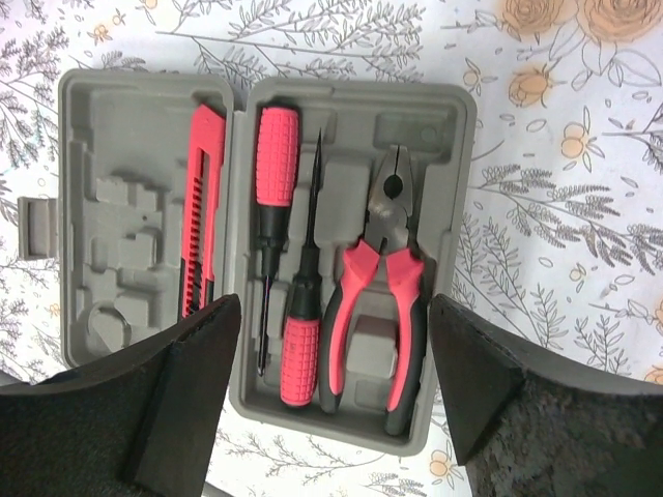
depth of pixel (256,179)
Measure in centimeters. Reply in plain English.
Relative to the camera, pixel (256,179) sits at a depth of 23cm.
In the actual world, pixel (89,150) is how far from pixel (271,269)? Measure in centimeters. Reply in plain English.
From pixel (89,150) to pixel (271,269) it is 15cm.
I want to know how far pixel (75,165) is from the camera. Measure in centimeters. Reply in plain English.
The distance from the camera to pixel (75,165) comes out to 26cm.
Which is more close to camera, pixel (271,269) or pixel (44,98)? Reply in plain English.
Weighing pixel (271,269) against pixel (44,98) for camera distance, the nearer is pixel (271,269).
